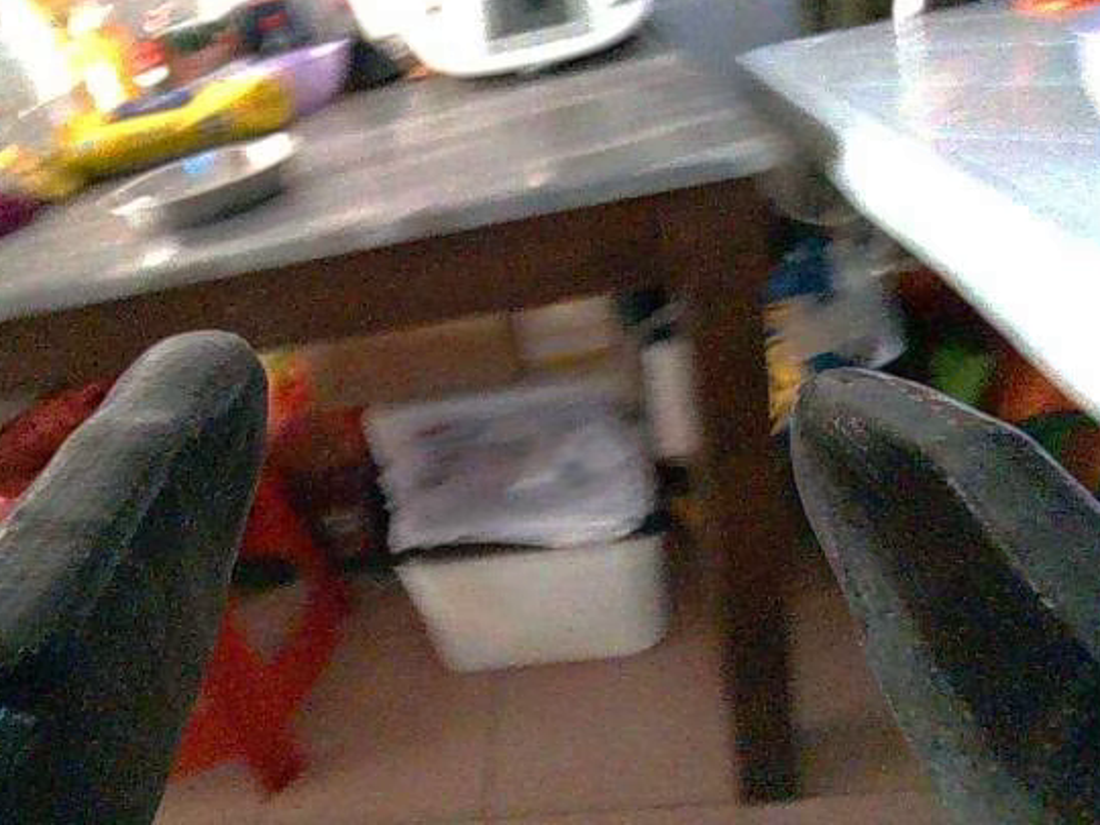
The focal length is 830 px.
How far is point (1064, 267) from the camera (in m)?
0.289
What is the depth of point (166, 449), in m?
0.073
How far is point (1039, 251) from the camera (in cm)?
30.4
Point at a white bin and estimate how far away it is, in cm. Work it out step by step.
Position in the image: (536, 589)
Edges: (421, 616), (666, 592)
Apparent span = √((666 − 421)² + (616 − 592)²) = 246 px
Physical span ≈ 29.9 cm
Distance = focal length × physical span / apparent span = 830 × 29.9 / 246 = 100.9 cm
